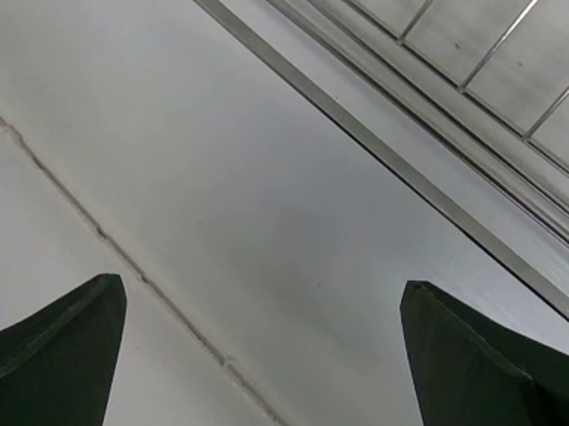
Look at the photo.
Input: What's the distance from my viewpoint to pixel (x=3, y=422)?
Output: Roughly 8cm.
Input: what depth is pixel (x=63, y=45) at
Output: Roughly 32cm.
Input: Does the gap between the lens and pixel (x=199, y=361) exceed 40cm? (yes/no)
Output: No.
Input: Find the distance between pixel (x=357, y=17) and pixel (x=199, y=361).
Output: Roughly 19cm.
